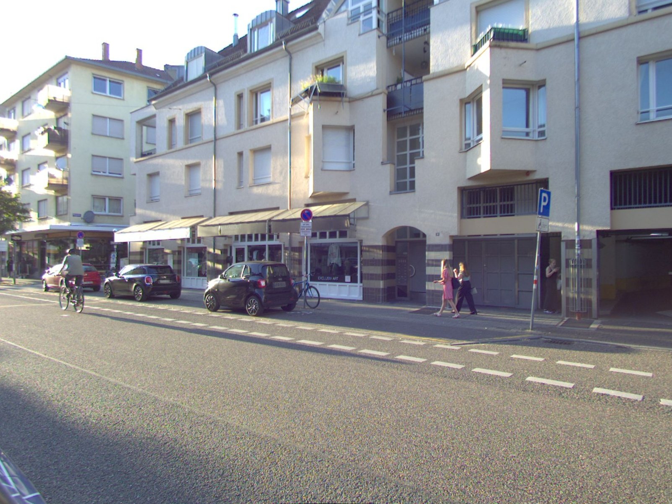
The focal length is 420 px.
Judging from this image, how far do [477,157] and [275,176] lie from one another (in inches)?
351

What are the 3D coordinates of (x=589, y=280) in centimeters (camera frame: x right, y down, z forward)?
(664, 73, 1111)

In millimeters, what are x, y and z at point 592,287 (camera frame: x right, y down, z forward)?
(6697, 887, 11050)

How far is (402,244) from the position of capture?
1667cm

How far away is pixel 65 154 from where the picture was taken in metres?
32.0

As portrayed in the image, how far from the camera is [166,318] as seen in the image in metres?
11.3

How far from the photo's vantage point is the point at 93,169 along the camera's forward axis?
32308mm

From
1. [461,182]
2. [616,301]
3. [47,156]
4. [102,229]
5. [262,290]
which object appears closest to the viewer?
[262,290]

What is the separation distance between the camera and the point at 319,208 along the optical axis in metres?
16.5

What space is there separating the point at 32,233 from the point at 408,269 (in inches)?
1217

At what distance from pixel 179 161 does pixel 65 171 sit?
1591 cm

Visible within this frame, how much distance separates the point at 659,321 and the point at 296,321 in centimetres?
901

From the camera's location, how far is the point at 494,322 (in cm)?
1073

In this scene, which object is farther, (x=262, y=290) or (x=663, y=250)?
(x=663, y=250)

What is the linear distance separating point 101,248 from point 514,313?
36.7 m

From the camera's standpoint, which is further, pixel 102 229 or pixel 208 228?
pixel 102 229

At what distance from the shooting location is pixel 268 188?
18.4 metres

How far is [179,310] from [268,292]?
3.71m

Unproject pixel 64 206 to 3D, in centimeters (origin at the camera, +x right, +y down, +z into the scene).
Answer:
(-2101, -342, 3209)

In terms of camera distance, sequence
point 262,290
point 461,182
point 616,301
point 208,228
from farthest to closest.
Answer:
point 208,228 → point 616,301 → point 461,182 → point 262,290

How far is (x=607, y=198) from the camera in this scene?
35.8 feet

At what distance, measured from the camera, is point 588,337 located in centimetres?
890

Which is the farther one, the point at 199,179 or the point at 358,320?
the point at 199,179
